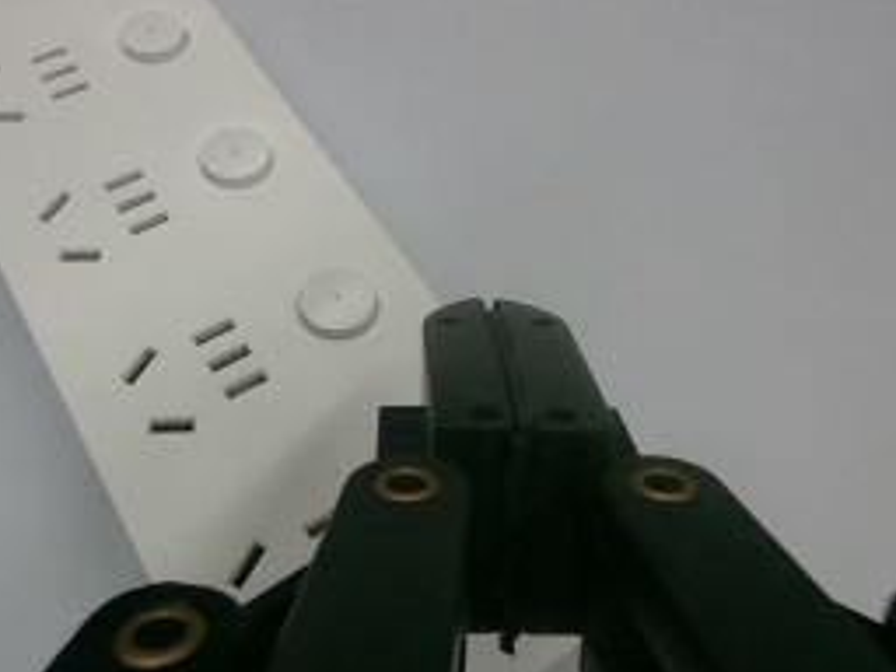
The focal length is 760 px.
Input: answer left or right: which way must the power strip move to be horizontally centred in the image? Return JSON.
Output: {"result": "right"}
Input: Along the camera's axes, how far is it from the power strip at (218, 292) to the round button at (337, 295) in each of left/right, up/down and forward/back? Give it in meters. Count right and up and forward as positive. Return JSON.
Output: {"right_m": 0.023, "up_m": -0.001, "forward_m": -0.001}
